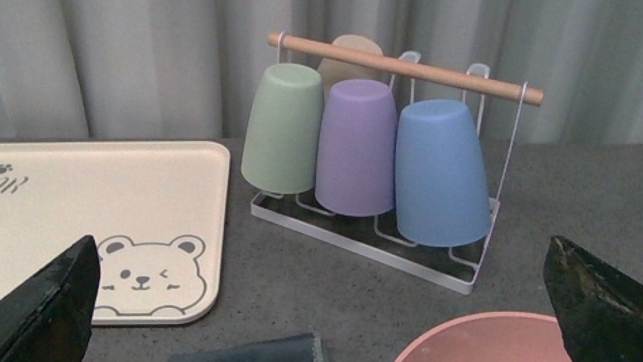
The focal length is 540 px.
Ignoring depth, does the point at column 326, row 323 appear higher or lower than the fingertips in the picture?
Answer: lower
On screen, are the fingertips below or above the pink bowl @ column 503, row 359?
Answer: above
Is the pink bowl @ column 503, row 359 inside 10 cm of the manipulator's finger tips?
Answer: no
